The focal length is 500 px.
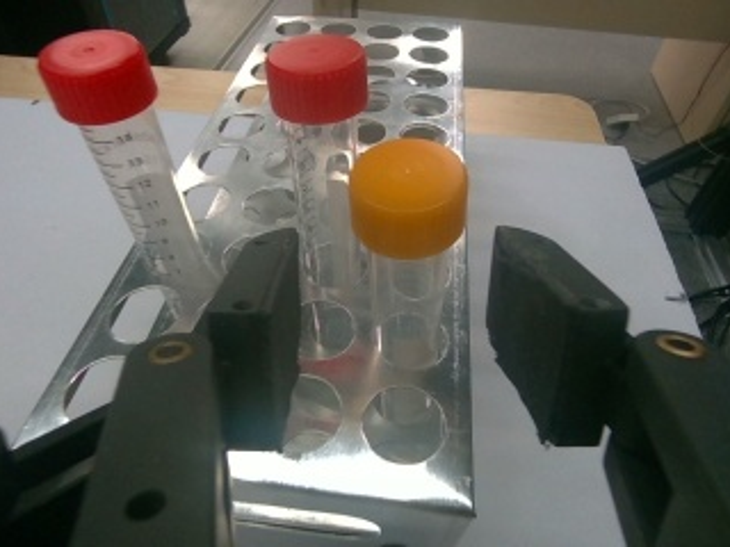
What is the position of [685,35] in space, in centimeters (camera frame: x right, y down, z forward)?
(82.2, -61.3, 127.1)

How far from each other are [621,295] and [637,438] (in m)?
0.187

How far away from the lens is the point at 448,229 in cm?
8.5

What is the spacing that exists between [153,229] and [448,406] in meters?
0.087

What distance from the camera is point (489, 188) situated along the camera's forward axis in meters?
0.292

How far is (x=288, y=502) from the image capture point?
10.8 centimetres

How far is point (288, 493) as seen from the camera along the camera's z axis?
4.12 inches

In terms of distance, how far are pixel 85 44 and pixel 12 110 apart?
30.4 centimetres

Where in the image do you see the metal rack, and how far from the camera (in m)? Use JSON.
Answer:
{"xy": [334, 479], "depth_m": 0.104}

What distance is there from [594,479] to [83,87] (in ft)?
0.640

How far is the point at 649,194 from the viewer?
4.672 feet

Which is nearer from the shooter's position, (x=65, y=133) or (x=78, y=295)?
(x=78, y=295)

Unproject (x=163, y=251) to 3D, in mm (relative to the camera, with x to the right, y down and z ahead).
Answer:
(-55, -6, 134)

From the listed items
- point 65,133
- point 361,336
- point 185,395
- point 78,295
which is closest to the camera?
point 185,395

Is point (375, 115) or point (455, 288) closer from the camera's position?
point (455, 288)

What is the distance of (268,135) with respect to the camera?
19.0 cm

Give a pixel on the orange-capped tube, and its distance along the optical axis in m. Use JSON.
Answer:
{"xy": [407, 229], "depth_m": 0.083}

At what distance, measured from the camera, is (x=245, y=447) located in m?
0.084

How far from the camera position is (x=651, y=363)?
0.069 m
